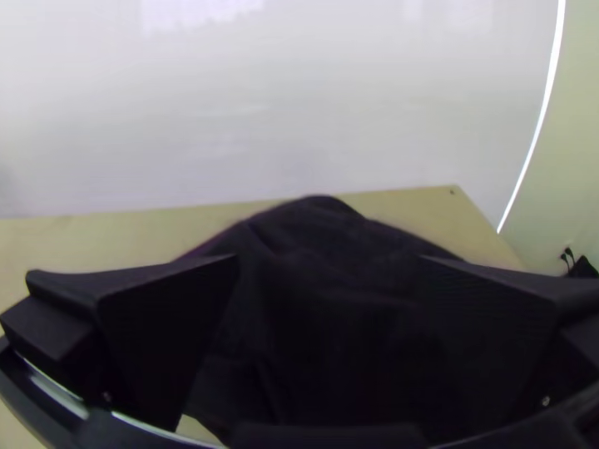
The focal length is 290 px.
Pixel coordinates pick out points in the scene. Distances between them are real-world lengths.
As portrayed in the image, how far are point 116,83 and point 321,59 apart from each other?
32.7cm

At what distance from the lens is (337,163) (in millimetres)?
463

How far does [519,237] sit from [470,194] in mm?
345

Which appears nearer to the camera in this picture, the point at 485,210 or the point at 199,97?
the point at 199,97

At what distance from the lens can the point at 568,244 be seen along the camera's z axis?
2.587 feet

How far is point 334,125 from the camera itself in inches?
16.61

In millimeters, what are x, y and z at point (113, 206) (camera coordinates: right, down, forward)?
(-375, -24, 486)

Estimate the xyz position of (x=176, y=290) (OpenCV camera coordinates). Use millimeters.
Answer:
(-33, 18, 71)

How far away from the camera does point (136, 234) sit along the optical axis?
12.65 inches

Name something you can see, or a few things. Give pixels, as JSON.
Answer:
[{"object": "dark cloth", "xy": [321, 241]}]

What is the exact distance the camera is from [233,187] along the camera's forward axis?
47.9 centimetres

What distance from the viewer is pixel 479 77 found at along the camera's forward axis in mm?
372

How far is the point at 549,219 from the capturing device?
65.4 centimetres

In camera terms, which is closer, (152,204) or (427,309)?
(427,309)

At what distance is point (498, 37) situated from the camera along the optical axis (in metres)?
0.319

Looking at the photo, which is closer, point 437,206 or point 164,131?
point 437,206

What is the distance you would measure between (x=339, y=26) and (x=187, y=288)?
0.393 meters
